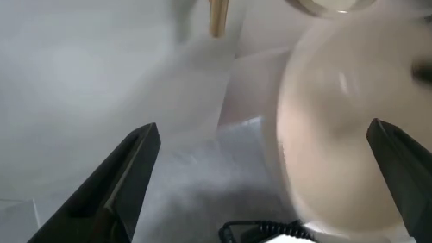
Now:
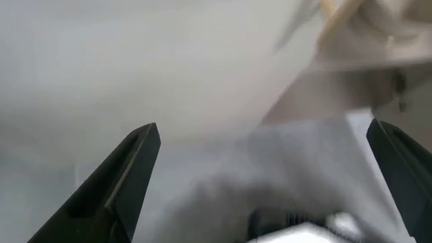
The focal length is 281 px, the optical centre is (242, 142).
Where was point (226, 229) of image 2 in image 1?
[207, 241]
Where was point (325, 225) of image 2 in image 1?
[303, 229]
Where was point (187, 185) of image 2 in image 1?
[159, 200]
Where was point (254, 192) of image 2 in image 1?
[233, 196]
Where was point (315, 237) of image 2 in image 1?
out of view
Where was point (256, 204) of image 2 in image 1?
[237, 209]
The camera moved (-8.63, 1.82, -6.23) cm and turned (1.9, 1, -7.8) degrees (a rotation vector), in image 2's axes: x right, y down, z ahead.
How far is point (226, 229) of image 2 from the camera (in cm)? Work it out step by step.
Same point in image 1: (207, 241)
Lens distortion: small
With the camera's turn undone = (207, 241) rotated by (-1.9, -1, 7.8) degrees = (188, 246)
Shift in x = 188 − 226 = -38 px
Pixels from centre = 188 − 242 = -54 px
Depth = (focal length × move right − pixels from centre × move ahead) ÷ shift = (281 × (-8.63) − (-54) × (-6.23)) ÷ (-38) = (-2425.03 − 336.42) ÷ (-38) = -2761.45 ÷ (-38) = 72.7 cm
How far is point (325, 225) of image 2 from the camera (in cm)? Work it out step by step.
Same point in image 1: (303, 229)
Lens distortion: small
With the camera's turn undone = (303, 229) rotated by (-1.9, -1, 7.8) degrees = (285, 246)
Shift in x = 285 − 325 = -40 px
Pixels from centre = 285 − 242 = 43 px
Depth = (focal length × move right − pixels from centre × move ahead) ÷ shift = (281 × (-8.63) − 43 × (-6.23)) ÷ (-40) = (-2425.03 − (-267.89)) ÷ (-40) = -2157.14 ÷ (-40) = 53.9 cm
